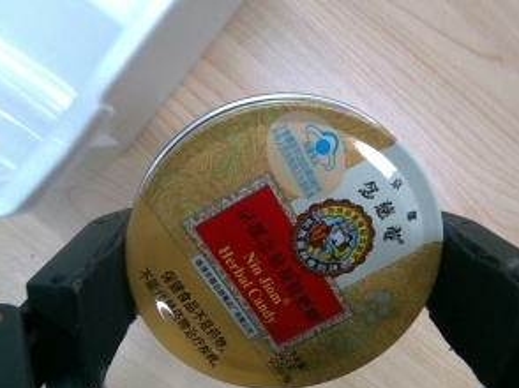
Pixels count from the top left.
16 cm wide hole, the round gold candy tin located at (285, 230) pass or not
Yes or no?

yes

I'm wondering how far the red label located at (246, 233) is from the round gold candy tin located at (285, 230).

about 0.8 cm

What is the distance between the camera and the red label located at (246, 233)?

about 7.9 cm

